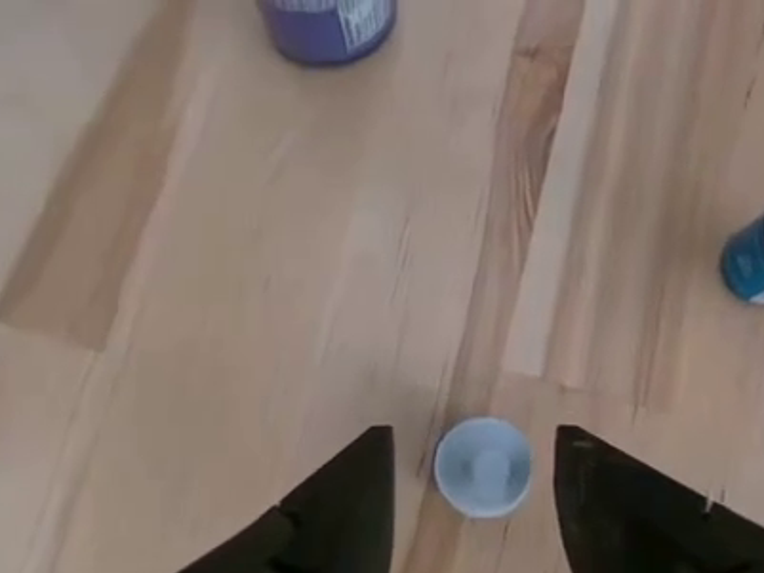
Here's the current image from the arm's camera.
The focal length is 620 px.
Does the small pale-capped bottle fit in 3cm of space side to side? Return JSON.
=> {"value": true}
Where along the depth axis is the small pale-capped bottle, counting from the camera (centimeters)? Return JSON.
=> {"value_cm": 10.5}
